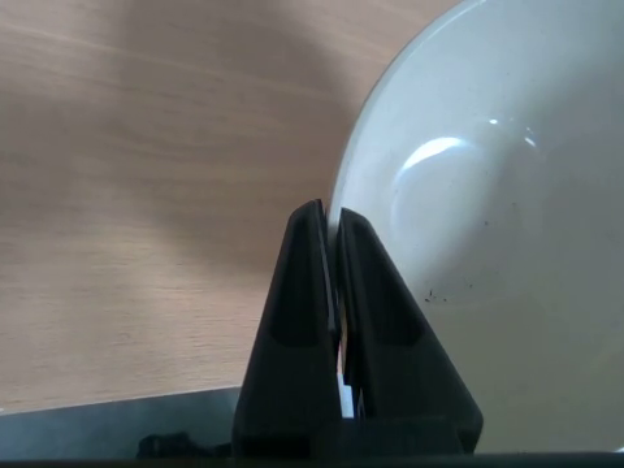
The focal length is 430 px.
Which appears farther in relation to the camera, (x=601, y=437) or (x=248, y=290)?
(x=248, y=290)

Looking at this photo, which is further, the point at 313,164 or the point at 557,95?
the point at 313,164

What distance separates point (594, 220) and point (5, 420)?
229 mm

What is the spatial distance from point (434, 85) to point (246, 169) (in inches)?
4.01

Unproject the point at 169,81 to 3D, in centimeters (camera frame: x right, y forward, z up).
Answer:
(-6.8, 20.0, 7.3)

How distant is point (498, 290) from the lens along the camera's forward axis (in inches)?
6.81

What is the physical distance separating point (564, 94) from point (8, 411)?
0.227m

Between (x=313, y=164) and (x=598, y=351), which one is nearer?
(x=598, y=351)

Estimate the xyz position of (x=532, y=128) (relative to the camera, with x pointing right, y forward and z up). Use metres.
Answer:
(0.083, 0.161, 0.040)

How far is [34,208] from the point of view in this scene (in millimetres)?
161

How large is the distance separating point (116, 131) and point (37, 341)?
0.302 feet

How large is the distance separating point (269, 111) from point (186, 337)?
12.3 centimetres

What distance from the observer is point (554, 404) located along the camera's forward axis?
5.88 inches

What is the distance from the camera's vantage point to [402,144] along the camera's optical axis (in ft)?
0.502

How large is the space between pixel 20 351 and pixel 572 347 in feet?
0.671

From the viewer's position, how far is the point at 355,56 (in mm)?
264

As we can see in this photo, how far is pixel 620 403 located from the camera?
5.67 inches

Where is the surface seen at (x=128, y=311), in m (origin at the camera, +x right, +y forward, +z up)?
(-0.076, 0.170, -0.032)

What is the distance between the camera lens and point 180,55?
0.206 meters

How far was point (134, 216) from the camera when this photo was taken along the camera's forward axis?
0.179 metres

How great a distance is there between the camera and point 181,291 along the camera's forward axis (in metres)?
0.183
